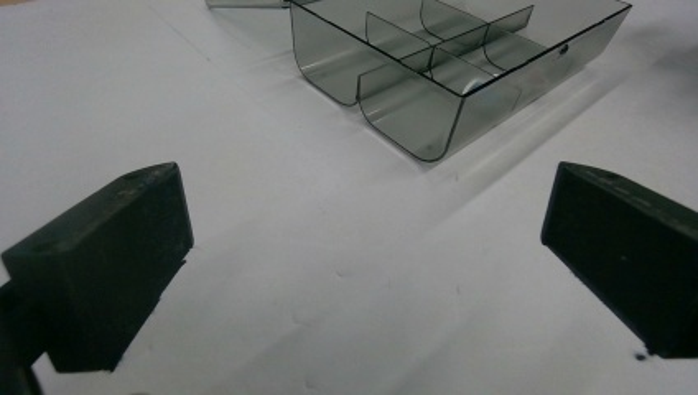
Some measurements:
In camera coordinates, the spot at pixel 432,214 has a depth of 16.3 centimeters.
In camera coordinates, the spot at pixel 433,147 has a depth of 17.2 centimeters.
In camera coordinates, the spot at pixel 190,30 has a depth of 26.3 centimeters.
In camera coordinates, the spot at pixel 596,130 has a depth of 21.4 centimeters.
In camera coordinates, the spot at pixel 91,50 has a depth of 23.6 centimeters.
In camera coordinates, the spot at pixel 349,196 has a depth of 16.7 centimeters.
